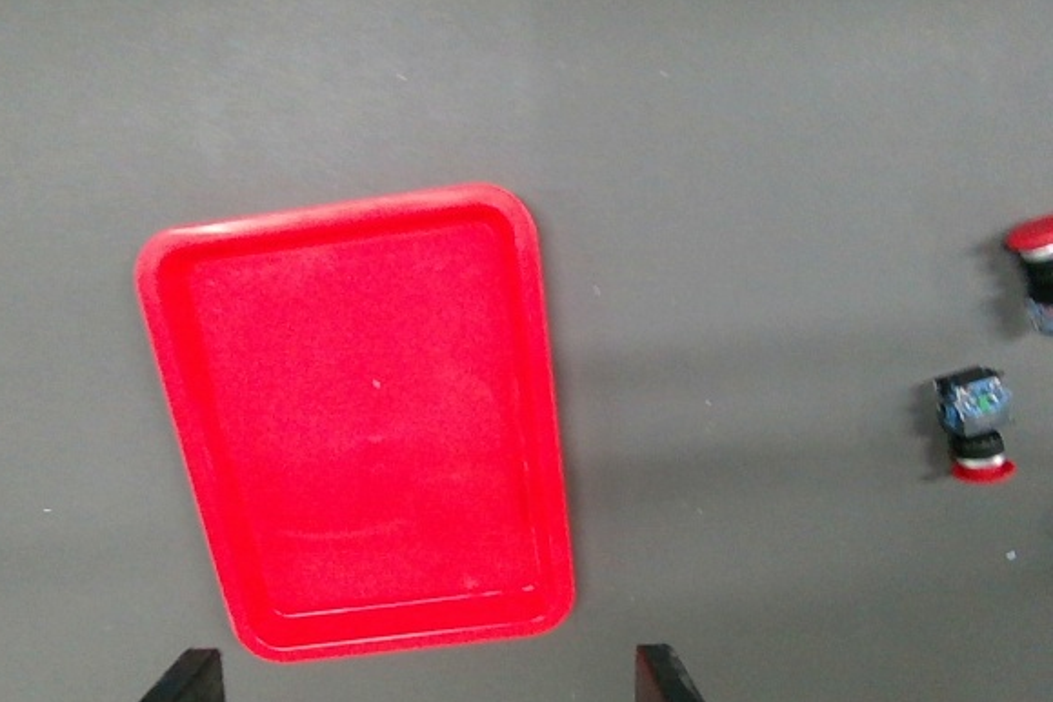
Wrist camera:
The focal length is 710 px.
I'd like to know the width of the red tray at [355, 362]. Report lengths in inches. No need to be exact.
10 inches

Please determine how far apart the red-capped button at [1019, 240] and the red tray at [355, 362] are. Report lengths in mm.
451 millimetres

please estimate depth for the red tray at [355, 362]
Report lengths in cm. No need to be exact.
50 centimetres

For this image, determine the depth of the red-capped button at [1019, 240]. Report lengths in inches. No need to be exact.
18 inches

